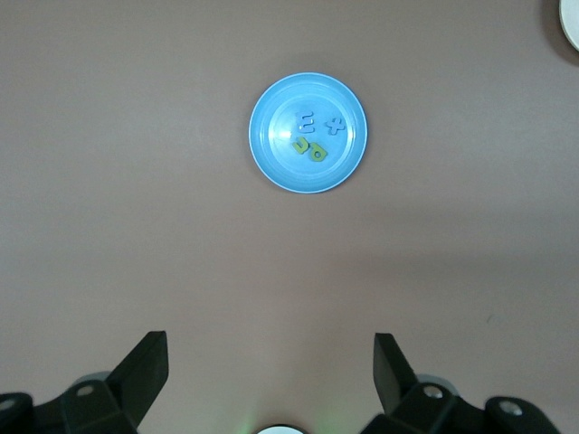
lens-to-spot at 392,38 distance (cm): 58
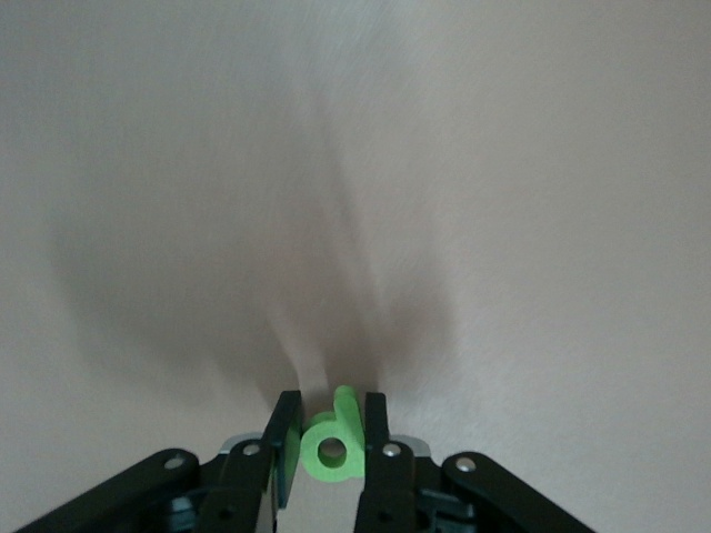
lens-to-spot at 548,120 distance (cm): 15
